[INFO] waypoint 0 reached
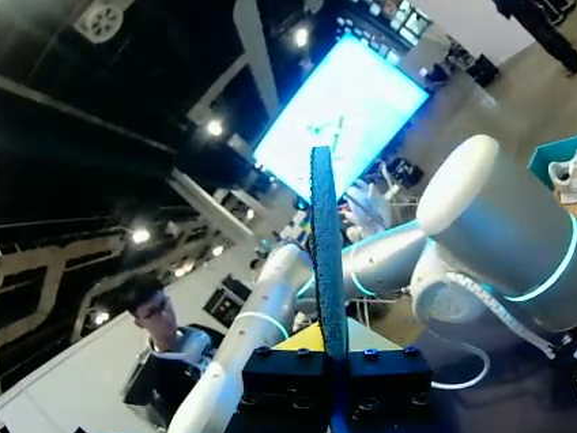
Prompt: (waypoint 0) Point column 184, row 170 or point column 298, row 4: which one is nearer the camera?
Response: Point column 298, row 4.

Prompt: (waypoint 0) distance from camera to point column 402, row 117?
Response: 1.54 metres.

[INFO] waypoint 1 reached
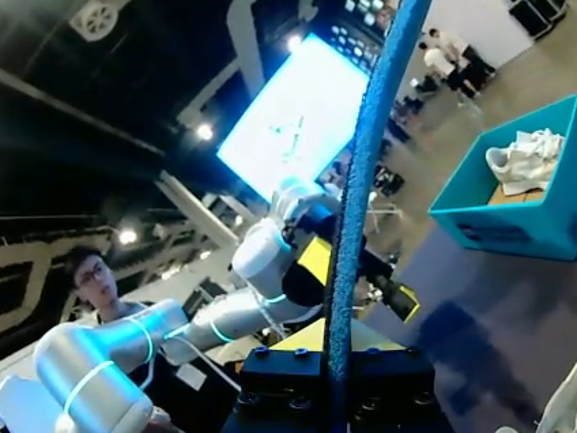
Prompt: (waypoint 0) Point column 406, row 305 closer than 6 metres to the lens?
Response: Yes.

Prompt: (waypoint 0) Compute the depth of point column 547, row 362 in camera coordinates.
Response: 0.34 metres.

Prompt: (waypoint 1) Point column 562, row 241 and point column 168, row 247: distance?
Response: 7.36 metres.

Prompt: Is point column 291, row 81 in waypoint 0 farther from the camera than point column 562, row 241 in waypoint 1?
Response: Yes.

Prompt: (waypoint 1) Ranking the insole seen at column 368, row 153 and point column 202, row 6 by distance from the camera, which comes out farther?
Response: Point column 202, row 6.

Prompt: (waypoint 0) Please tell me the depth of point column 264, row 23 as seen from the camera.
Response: 4.94 metres.

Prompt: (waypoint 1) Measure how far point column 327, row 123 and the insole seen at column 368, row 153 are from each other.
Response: 1.69 metres.

